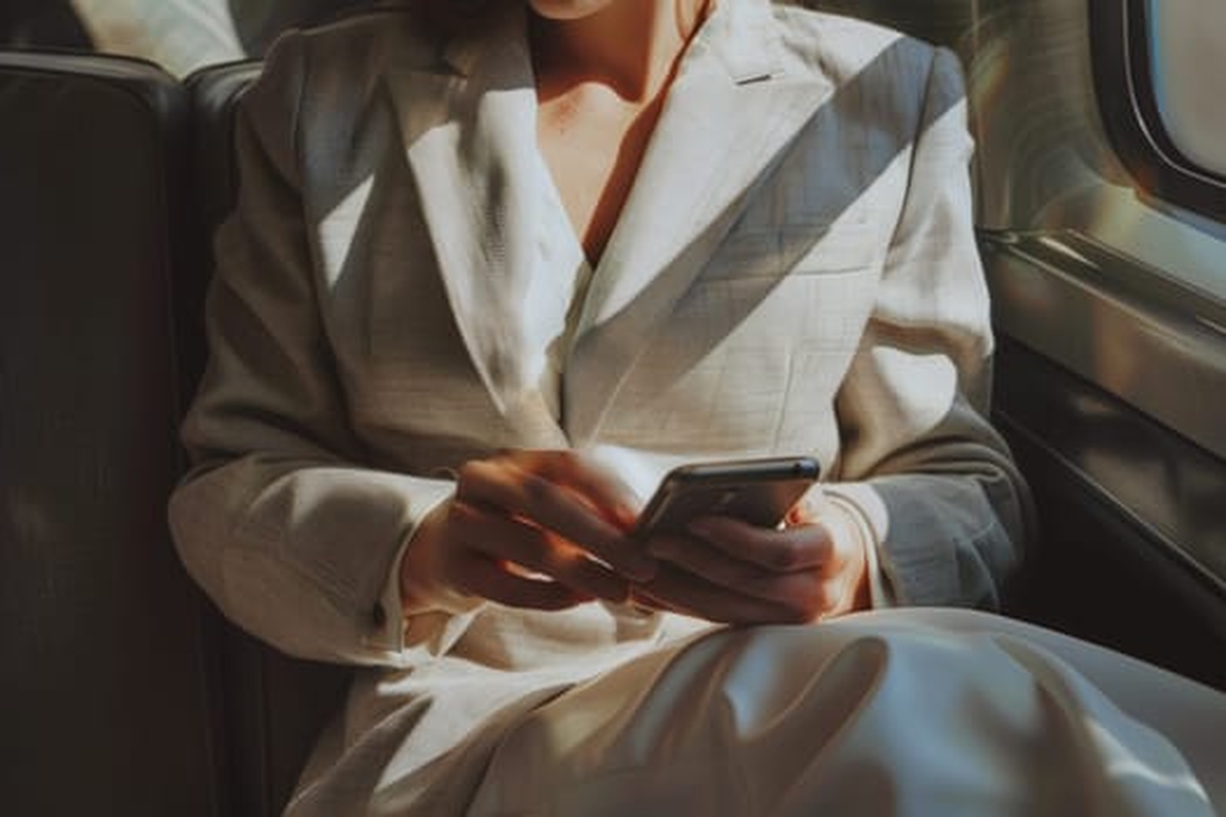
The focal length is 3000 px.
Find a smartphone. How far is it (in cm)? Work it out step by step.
Position in the image: (727, 493)
Endpoints: (643, 510), (818, 472)
Size in pixels = √((818 - 643)² + (510 - 472)²) = 179 px
Physical size ≈ 11.0 cm
Distance from the camera = focal length × physical size / size in pixels = 3000 × 11.0 / 179 = 184.4 cm
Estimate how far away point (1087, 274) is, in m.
2.488
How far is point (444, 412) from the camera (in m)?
2.170
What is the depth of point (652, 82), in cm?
229.3
